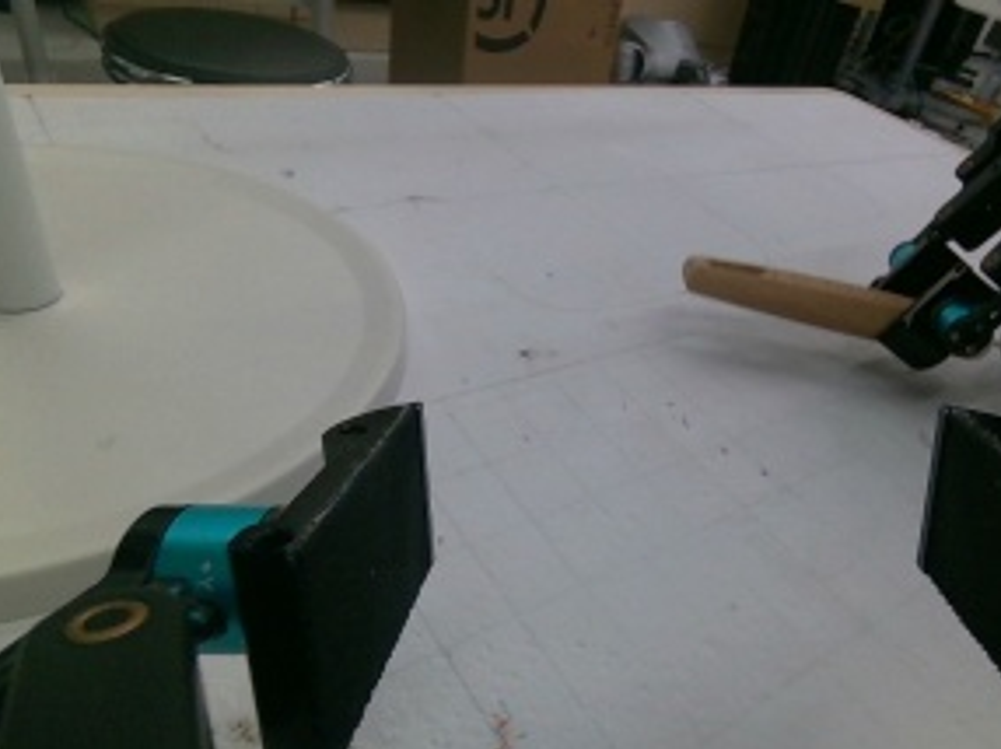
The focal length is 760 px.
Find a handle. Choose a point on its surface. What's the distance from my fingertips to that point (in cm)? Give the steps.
Where the fingertips would meet: at (670, 470), depth ≈ 11.4 cm
Handle: at (792, 295), depth ≈ 28.8 cm
Ahead = object depth - fingertip depth = 28.8 - 11.4 = 17.4 cm
Right of the fingertips ≈ 6.1 cm
Down from the fingertips ≈ -5.5 cm
Distance = √(ahead² + right² + down²) = √(17.4² + 6.1² + (-5.5)²) = 19.2 cm
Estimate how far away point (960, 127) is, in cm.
337.1
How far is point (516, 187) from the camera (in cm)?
37.2
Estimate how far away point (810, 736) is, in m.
0.172
